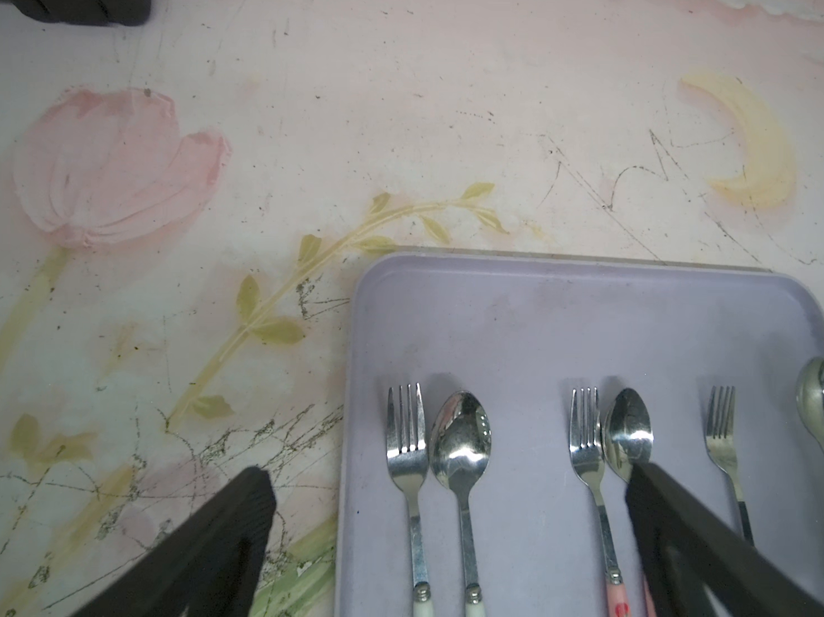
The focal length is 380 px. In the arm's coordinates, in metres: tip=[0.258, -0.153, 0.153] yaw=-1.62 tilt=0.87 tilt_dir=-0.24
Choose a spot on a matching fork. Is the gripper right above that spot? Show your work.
Matching fork: at (406, 430)
Spot straight below the gripper: (400, 459)
Error right in the image ≈ 0.003 m
Error up in the image ≈ 0.015 m
Image right, in the arm's axes = (cos(yaw), sin(yaw)) = (cos(-1.62), sin(-1.62)) = (-0.049, -0.999)
Image up, in the arm's axes = (-sin(yaw), cos(yaw)) = (0.999, -0.049)
Move = error right · image right + error up · image up = 0.003 · (-0.049, -0.999) + 0.015 · (0.999, -0.049) = (0.015, -0.004) m
New position = tip + move = (0.258, -0.153) + (0.015, -0.004) = (0.273, -0.157) m
Distance to move = √(0.015² + (-0.004)²) = 0.016 m
Lined up (within 0.02 m)? 0.016 < 0.02, so yes
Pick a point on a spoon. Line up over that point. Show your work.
Spoon: at (462, 427)
Spot straight below the gripper: (400, 459)
Error right in the image ≈ 0.032 m
Error up in the image ≈ 0.016 m
Image right, in the arm's axes = (cos(yaw), sin(yaw)) = (cos(-1.62), sin(-1.62)) = (-0.049, -0.999)
Image up, in the arm's axes = (-sin(yaw), cos(yaw)) = (0.999, -0.049)
Move = error right · image right + error up · image up = 0.032 · (-0.049, -0.999) + 0.016 · (0.999, -0.049) = (0.014, -0.033) m
New position = tip + move = (0.258, -0.153) + (0.014, -0.033) = (0.272, -0.186) m
Distance to move = √(0.014² + (-0.033)²) = 0.036 m
Lined up before moving (within 0.02 m)? 0.036 ≥ 0.02, so no
